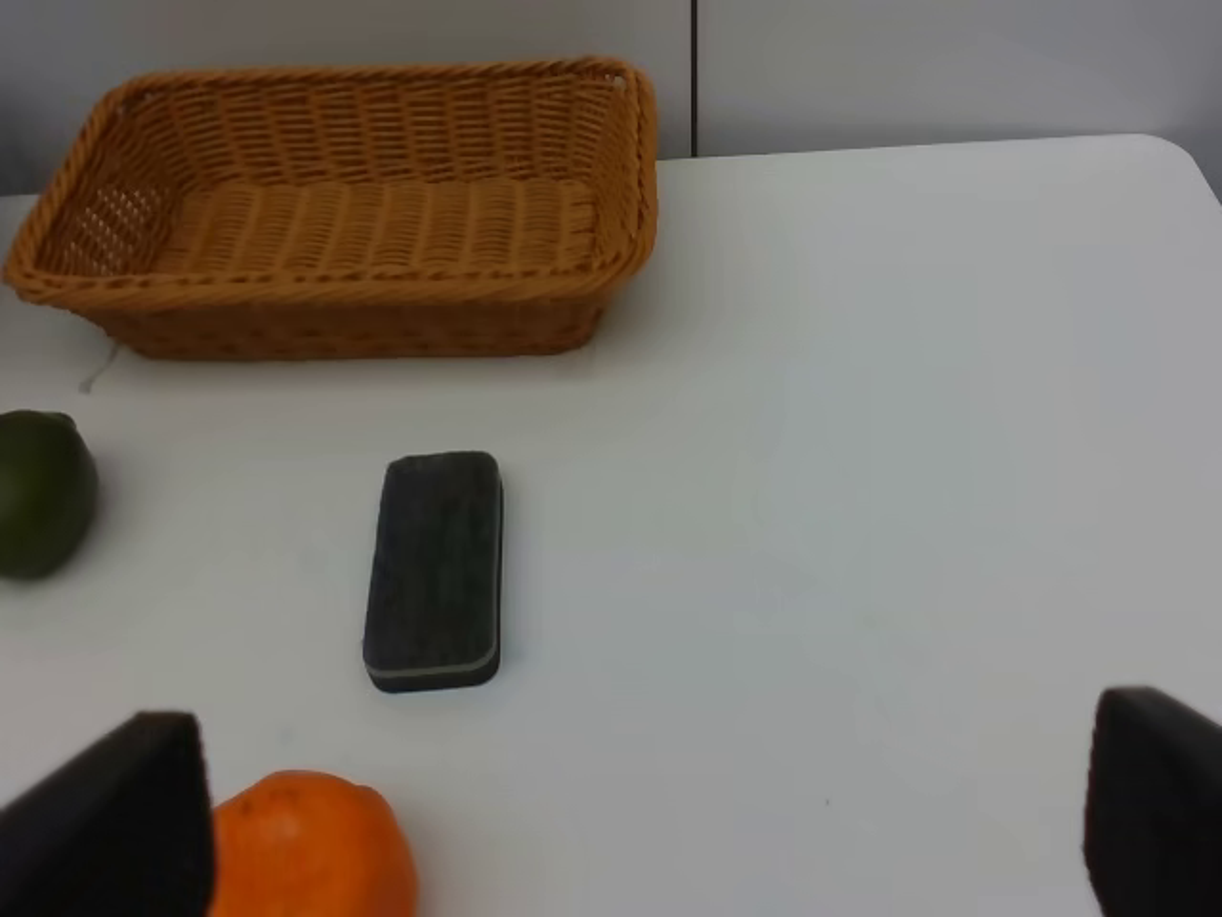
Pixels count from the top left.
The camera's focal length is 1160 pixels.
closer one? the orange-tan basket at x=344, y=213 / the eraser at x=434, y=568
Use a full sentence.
Of the orange-tan basket at x=344, y=213 and the eraser at x=434, y=568, the lower depth value goes to the eraser.
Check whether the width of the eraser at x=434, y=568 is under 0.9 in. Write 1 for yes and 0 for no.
0
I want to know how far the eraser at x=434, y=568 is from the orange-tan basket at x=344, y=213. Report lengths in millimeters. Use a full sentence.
The vector from the eraser at x=434, y=568 to the orange-tan basket at x=344, y=213 has a length of 274 mm.
